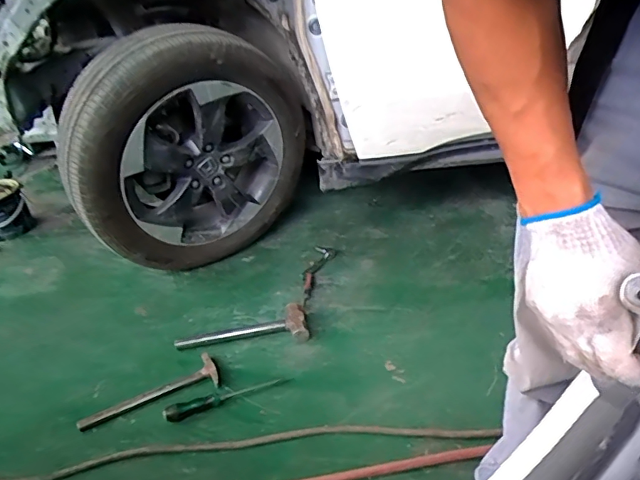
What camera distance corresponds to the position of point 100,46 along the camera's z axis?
1332mm

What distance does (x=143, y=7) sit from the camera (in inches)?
47.11

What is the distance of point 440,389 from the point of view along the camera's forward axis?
1.077 metres

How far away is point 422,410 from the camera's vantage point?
103.0 centimetres

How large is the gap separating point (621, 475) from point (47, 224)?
1.617 m

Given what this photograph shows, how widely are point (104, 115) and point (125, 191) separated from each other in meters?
0.206

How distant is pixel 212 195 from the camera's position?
136.6 cm

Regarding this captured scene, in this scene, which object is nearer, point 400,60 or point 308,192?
point 400,60

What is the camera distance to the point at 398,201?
1.720 meters

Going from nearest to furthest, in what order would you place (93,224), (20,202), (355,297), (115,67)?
(115,67) < (93,224) < (355,297) < (20,202)

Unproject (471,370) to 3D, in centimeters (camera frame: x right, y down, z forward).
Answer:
(33.5, 28.9, 111.0)

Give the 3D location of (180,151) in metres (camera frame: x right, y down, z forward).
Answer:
(-0.338, -0.213, 1.216)

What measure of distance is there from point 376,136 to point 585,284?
935 millimetres

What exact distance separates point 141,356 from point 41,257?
529 mm

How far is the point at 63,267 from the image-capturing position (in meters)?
1.415

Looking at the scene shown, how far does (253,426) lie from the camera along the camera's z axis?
1015 mm

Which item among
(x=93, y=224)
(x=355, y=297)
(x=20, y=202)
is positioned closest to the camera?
(x=93, y=224)

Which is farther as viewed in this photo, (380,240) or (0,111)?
(380,240)

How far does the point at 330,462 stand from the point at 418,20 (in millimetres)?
985

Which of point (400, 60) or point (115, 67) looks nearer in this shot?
point (115, 67)

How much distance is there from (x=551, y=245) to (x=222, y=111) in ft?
3.269

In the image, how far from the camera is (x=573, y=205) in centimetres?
39.0

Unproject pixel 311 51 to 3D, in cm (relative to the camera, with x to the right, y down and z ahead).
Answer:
(-2.1, -45.1, 119.9)
